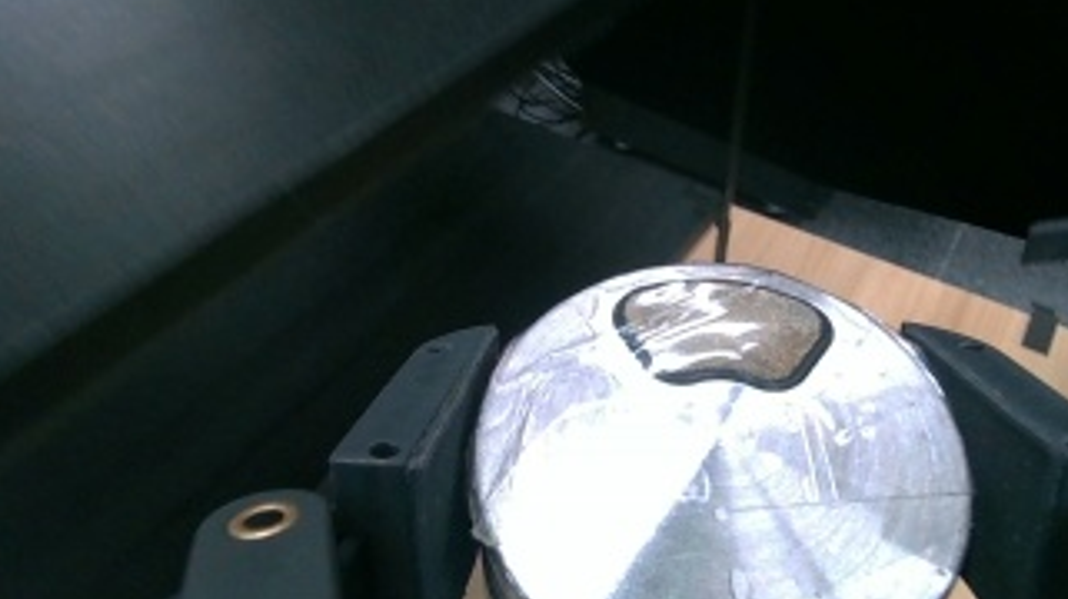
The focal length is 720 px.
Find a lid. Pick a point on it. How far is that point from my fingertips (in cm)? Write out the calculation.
Where the fingertips would meet: at (688, 375), depth ≈ 11.2 cm
Lid: at (716, 500), depth ≈ 7.2 cm
Forward = object depth - fingertip depth = 7.2 - 11.2 = -4.0 cm
Right of the fingertips ≈ -0.1 cm
Down from the fingertips ≈ 1.0 cm
Straight-line distance = √(forward² + right² + down²) = √((-4.0)² + (-0.1)² + 1.0²) = 4.1 cm
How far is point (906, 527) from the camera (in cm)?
7.2
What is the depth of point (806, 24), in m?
1.152
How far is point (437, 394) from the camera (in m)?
0.083
